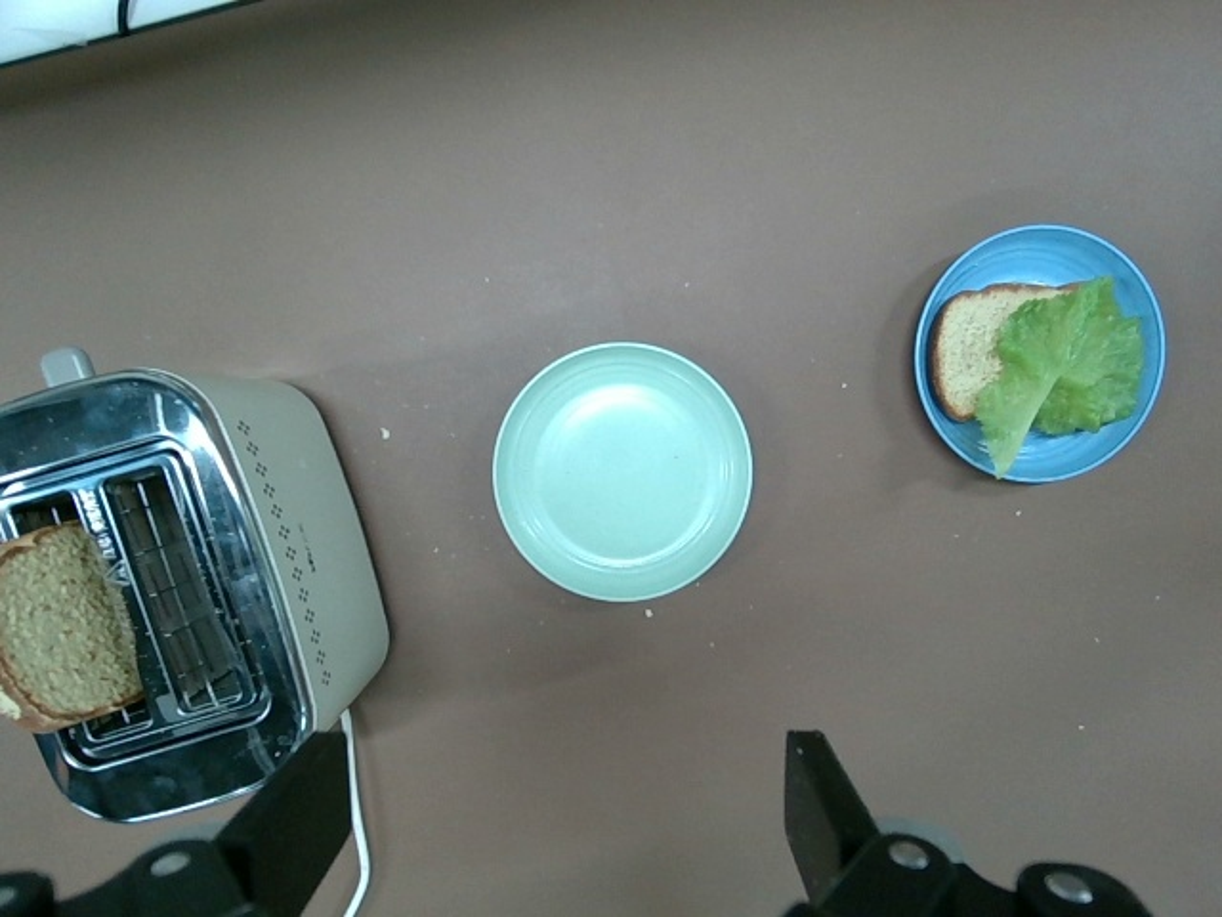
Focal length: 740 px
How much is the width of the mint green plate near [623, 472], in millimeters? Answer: Maybe 197 millimetres.
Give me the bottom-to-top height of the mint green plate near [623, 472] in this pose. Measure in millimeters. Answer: It's 21 millimetres tall.
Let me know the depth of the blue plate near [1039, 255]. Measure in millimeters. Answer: Its depth is about 580 millimetres.
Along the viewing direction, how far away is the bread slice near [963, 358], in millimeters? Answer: Maybe 569 millimetres.
